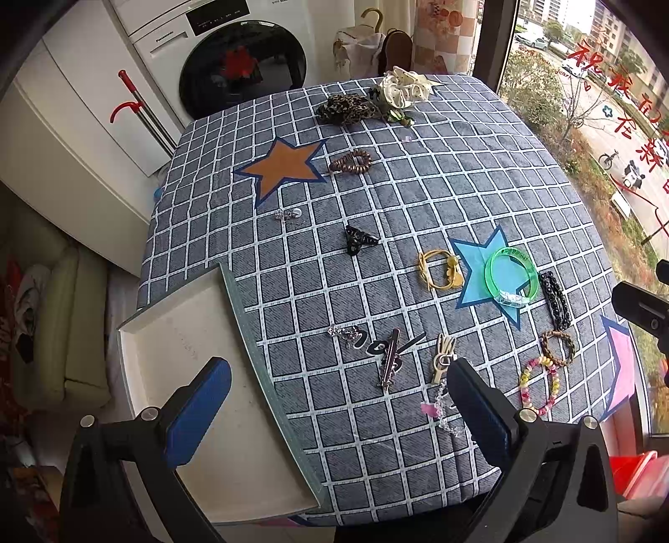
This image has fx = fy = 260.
As far as I can tell, the surface at 331,261 is 31.0 cm from the camera.
The distance from the camera to the surface at 361,106 is 36.1 cm.
The front-to-back separation from the surface at 416,450 back to the surface at 179,101 is 42.4 cm.
The surface at 368,131 lies at a distance from the surface at 179,101 of about 82.2 cm.
The actual distance between the surface at 171,339 and the surface at 331,261 is close to 24.3 cm.
The camera is separated from the surface at 290,417 by 25.4 cm.
The distance between the lens and the surface at 171,339 is 29.6 cm.
